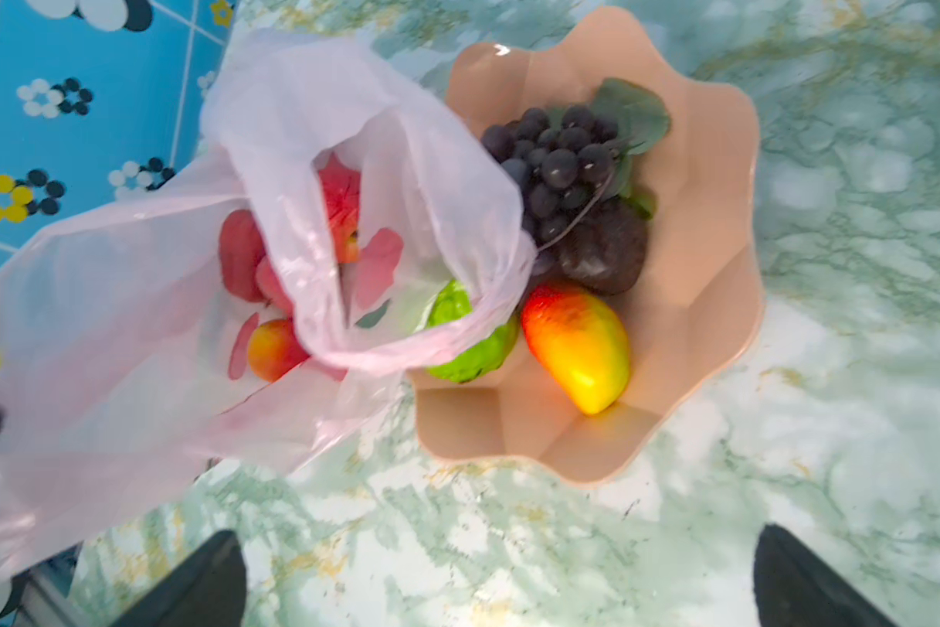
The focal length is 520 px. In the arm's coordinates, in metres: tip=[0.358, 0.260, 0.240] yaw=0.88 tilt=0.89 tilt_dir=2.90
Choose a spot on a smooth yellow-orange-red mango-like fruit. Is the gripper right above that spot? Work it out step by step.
Smooth yellow-orange-red mango-like fruit: pixel (571, 326)
Going straight down, the gripper lands at: (683, 474)
Offset right in the image ≈ -0.039 m
Offset up in the image ≈ 0.071 m
Image right, in the arm's axes = (cos(yaw), sin(yaw)) = (cos(0.88), sin(0.88)) = (0.637, 0.771)
Image up, in the arm's axes = (-sin(yaw), cos(yaw)) = (-0.771, 0.637)
Move = offset right * image right + offset up * image up = -0.039 * (0.637, 0.771) + 0.071 * (-0.771, 0.637) = (-0.080, 0.015) m
Goal = tip + move = (0.358, 0.260) + (-0.080, 0.015) = (0.278, 0.275) m
Distance to move = sqrt((-0.080)^2 + 0.015^2) = 0.081 m
Lined up (within 0.02 m)? 0.081 >= 0.02, so no
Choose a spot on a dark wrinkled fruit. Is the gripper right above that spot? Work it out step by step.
Dark wrinkled fruit: pixel (602, 252)
Going straight down, the gripper lands at: (683, 474)
Offset right in the image ≈ -0.020 m
Offset up in the image ≈ 0.108 m
Image right, in the arm's axes = (cos(yaw), sin(yaw)) = (cos(0.88), sin(0.88)) = (0.637, 0.771)
Image up, in the arm's axes = (-sin(yaw), cos(yaw)) = (-0.771, 0.637)
Move = offset right * image right + offset up * image up = -0.020 * (0.637, 0.771) + 0.108 * (-0.771, 0.637) = (-0.096, 0.053) m
Goal = tip + move = (0.358, 0.260) + (-0.096, 0.053) = (0.262, 0.313) m
Distance to move = sqrt((-0.096)^2 + 0.053^2) = 0.110 m
Lined up (within 0.02 m)? 0.110 >= 0.02, so no
